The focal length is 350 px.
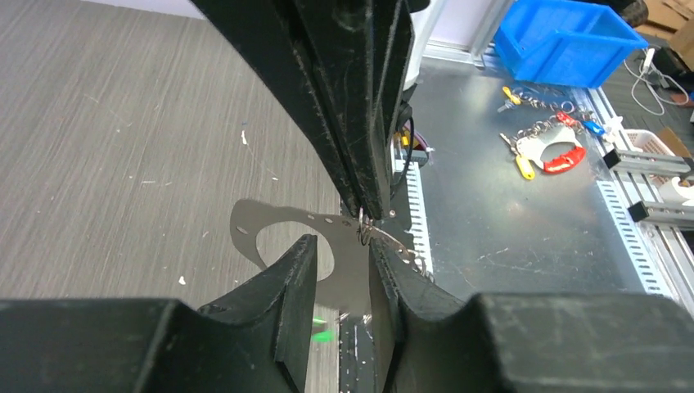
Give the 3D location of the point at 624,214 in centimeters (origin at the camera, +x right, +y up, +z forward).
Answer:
(47.7, -2.6, 60.0)

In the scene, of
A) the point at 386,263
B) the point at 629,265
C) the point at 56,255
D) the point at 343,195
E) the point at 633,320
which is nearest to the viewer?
the point at 633,320

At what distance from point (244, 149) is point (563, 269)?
51.1 cm

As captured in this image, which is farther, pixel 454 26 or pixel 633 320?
pixel 454 26

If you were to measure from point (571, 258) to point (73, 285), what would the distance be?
2.195ft

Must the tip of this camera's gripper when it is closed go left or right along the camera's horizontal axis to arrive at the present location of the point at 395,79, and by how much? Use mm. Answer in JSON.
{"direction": "right", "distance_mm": 22}

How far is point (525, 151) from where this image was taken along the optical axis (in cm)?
63.2

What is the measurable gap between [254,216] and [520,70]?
0.61m

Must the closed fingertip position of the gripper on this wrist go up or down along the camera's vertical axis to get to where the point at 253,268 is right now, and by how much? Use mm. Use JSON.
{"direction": "down", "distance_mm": 70}

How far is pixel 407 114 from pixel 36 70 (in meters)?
0.58

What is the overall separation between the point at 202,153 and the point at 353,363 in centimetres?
35.9

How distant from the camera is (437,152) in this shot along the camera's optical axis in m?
0.60

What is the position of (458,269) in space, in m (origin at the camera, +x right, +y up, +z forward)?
(0.156, -0.099, 0.492)

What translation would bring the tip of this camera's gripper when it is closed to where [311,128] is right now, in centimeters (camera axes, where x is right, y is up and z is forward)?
(-0.9, 4.0, -3.8)

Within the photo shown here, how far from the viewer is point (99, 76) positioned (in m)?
0.56

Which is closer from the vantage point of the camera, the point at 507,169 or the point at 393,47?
the point at 393,47

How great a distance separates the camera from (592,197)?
60.7 cm

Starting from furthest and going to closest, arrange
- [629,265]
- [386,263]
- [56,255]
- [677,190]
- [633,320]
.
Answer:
[677,190], [629,265], [56,255], [386,263], [633,320]

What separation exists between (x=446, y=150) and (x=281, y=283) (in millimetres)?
560

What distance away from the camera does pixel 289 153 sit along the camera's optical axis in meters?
0.55

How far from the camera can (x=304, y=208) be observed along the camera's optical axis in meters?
0.50

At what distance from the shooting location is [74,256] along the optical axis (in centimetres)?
41.6

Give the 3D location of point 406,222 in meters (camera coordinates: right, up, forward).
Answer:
(0.087, -0.034, 0.518)

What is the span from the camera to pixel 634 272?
540mm

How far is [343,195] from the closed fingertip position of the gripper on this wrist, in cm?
2.6

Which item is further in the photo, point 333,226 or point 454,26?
point 454,26

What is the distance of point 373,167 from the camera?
0.12 metres
